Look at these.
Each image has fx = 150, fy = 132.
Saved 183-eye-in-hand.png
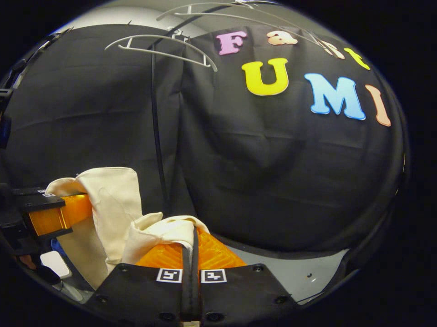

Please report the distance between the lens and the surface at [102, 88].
0.615 meters
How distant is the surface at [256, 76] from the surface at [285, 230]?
1.103 meters
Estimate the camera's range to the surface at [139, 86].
0.827 meters
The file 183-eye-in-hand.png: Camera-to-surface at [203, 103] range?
0.963 meters
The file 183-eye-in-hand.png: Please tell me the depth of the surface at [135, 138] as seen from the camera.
0.915 meters
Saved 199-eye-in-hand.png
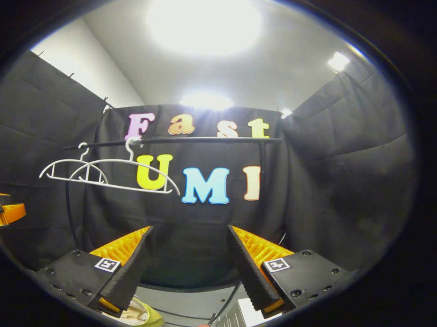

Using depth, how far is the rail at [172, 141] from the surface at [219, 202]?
0.801 meters
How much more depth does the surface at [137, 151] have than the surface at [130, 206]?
0.154 meters
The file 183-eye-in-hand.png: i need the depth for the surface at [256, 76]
0.749 meters
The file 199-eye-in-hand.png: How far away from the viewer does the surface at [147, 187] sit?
1.031 meters
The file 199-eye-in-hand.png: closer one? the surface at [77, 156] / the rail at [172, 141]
the rail at [172, 141]
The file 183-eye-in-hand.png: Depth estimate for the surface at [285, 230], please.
0.784 meters
